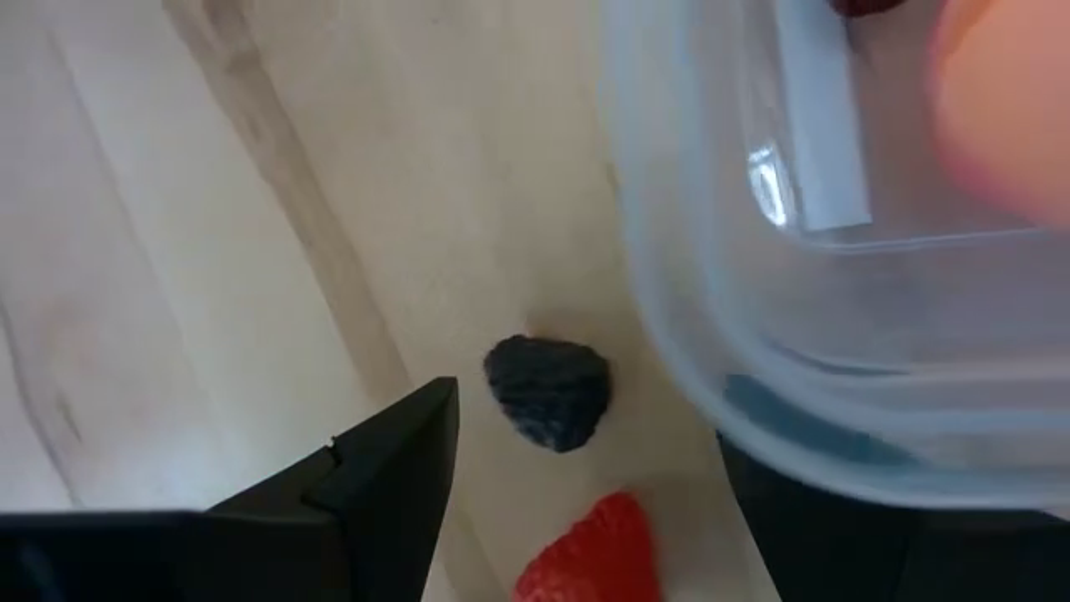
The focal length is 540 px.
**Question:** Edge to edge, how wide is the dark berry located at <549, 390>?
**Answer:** Approx. 2.9 centimeters

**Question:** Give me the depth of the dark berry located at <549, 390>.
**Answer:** Approx. 11.3 centimeters

